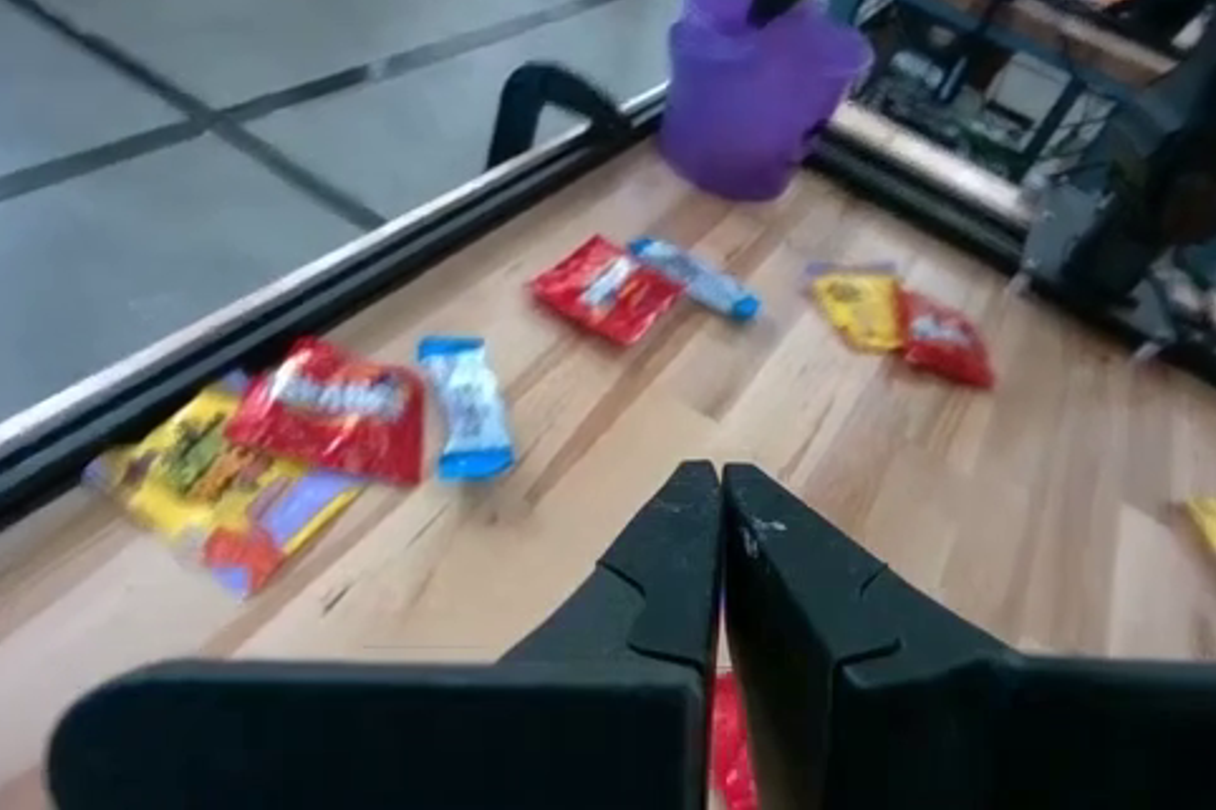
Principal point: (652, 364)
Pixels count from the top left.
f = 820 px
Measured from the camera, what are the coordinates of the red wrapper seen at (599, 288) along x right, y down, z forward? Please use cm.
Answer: (-3.1, -4.3, 48.2)
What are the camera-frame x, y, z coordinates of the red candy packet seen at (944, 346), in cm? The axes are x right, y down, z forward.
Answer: (19.5, -1.1, 54.2)
